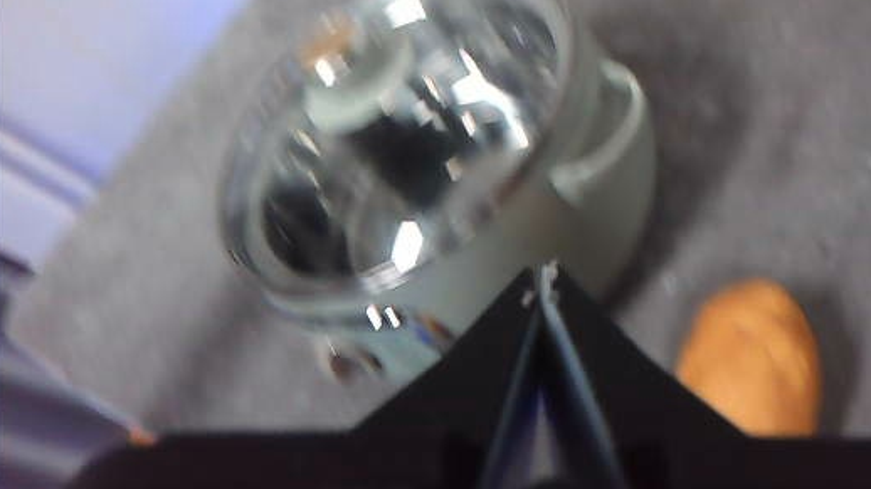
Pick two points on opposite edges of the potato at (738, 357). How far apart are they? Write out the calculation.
Physical size ≈ 6.6 cm
Endpoints: (676, 357), (821, 357)
Size in the image = 821 - 676 = 145 px
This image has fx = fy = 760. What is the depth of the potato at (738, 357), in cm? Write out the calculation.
Depth = focal length * physical size / size in the image = 760 * 6.6 / 145 = 34.6 cm
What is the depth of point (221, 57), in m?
0.896
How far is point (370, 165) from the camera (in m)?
0.528
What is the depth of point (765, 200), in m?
0.445
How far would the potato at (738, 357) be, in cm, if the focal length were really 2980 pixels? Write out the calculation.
Depth = focal length * physical size / size in the image = 2980 * 6.6 / 145 = 135.6 cm
